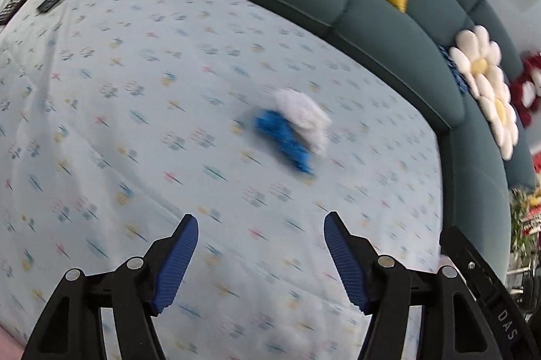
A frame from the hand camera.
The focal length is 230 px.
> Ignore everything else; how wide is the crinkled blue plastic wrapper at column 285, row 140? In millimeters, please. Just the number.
27
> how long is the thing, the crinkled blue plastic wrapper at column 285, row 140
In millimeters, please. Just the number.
76
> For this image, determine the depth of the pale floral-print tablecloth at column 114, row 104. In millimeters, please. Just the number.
210
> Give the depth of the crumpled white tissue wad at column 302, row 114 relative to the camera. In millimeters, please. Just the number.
230
